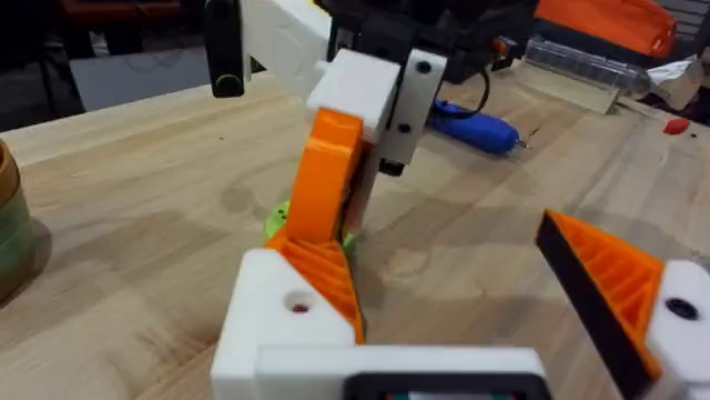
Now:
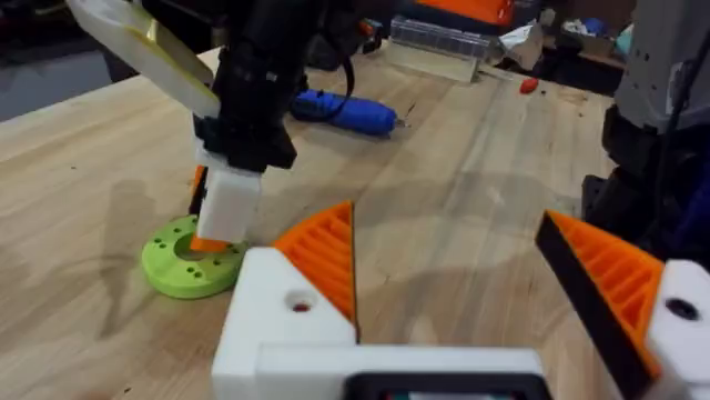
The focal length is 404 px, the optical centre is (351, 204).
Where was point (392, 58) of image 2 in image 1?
[521, 78]
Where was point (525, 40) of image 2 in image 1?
[678, 77]
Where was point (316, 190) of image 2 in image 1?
[425, 195]
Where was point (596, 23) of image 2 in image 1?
out of view
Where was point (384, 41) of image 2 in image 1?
[516, 60]
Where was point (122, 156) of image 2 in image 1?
[260, 134]
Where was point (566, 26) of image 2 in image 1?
out of view
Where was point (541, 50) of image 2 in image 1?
[698, 90]
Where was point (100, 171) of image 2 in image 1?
[241, 144]
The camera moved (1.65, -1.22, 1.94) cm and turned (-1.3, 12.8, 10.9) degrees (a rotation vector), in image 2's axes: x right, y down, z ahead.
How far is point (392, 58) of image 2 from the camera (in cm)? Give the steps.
In image 1: (521, 78)
Lens distortion: small
Without the rotation = (521, 78) rotated by (1.3, -12.8, -10.9) degrees = (398, 55)
Disparity in x = 398 - 392 = 6 px, too small to triangulate
Estimated depth ~ 85.3 cm
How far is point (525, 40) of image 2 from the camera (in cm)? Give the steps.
In image 1: (678, 77)
Lens distortion: small
Without the rotation = (678, 77) rotated by (1.3, -12.8, -10.9) degrees = (527, 39)
Disparity in x = 527 - 525 = 2 px, too small to triangulate
Estimated depth ~ 152.3 cm
